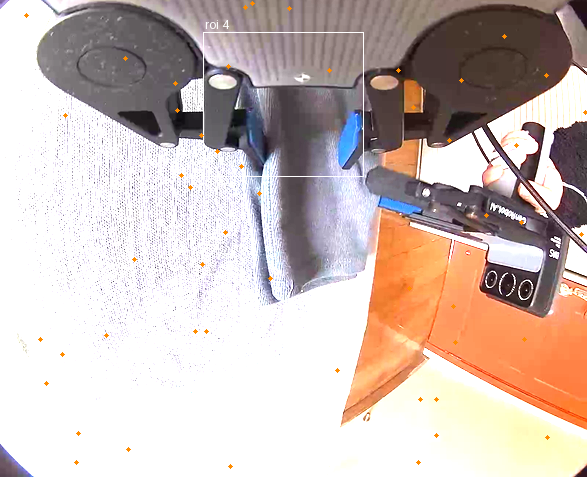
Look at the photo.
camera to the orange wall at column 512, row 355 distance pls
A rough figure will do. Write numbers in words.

one thousand one hundred thirty-eight millimetres

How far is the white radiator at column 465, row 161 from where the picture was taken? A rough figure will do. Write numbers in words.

nine hundred seventeen millimetres

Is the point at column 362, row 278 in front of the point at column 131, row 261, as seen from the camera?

no

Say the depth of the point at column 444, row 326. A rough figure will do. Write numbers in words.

one thousand five hundred forty-nine millimetres

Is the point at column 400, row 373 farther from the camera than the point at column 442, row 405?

yes

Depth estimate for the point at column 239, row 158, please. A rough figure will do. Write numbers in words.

one hundred sixty-two millimetres

